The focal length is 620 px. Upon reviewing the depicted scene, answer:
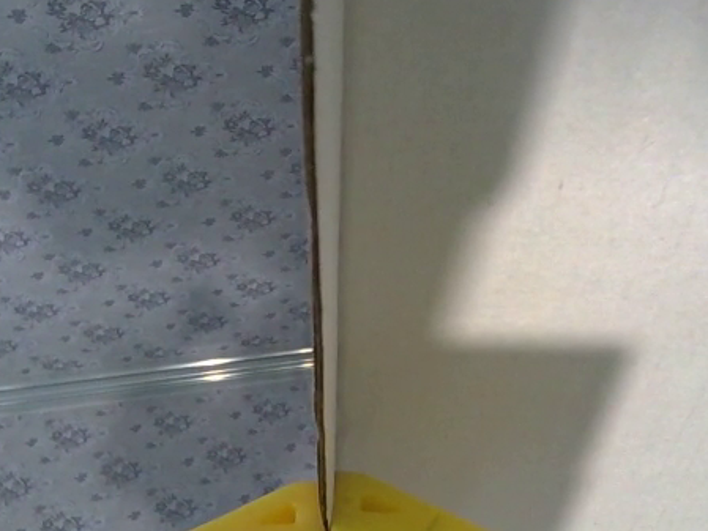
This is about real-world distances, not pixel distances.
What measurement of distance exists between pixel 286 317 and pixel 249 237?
159mm

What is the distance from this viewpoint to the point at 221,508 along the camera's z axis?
0.721m

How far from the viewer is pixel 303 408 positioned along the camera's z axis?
825 millimetres

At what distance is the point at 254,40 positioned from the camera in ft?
1.737

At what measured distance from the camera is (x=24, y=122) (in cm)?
53.5

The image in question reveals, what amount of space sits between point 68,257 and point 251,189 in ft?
0.711

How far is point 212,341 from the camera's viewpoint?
816 mm

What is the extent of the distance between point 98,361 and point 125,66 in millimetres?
431

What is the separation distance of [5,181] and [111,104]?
0.138m

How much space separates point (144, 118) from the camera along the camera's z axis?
55.9 centimetres

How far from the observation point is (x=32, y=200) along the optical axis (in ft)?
1.951

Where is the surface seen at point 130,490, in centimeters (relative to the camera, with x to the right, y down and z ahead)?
(-27.2, 27.4, 72.4)

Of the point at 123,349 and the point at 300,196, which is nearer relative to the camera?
the point at 300,196

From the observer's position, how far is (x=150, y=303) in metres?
0.736

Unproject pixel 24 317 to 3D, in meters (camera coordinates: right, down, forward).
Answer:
(-0.392, 0.062, 0.706)

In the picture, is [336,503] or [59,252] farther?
[59,252]

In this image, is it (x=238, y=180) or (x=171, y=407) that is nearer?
(x=238, y=180)

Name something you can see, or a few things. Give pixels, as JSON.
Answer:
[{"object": "pale panel", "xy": [570, 185]}]
